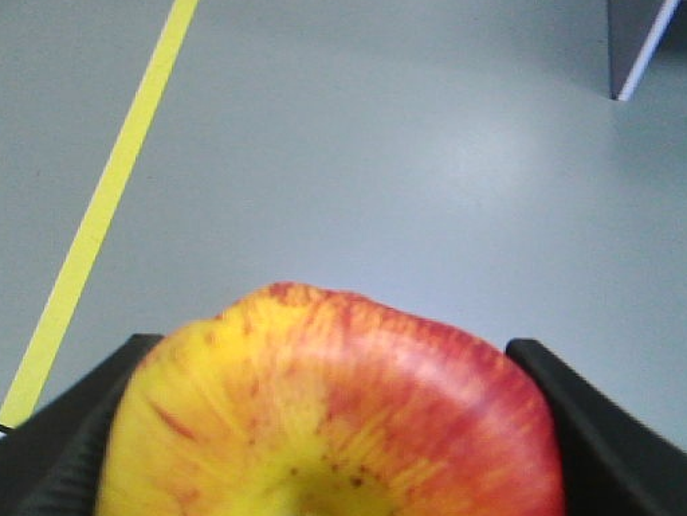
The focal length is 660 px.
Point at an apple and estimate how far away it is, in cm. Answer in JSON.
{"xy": [310, 425], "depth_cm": 8.8}
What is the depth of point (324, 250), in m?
1.301
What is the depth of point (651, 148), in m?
1.387
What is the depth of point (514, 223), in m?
1.315
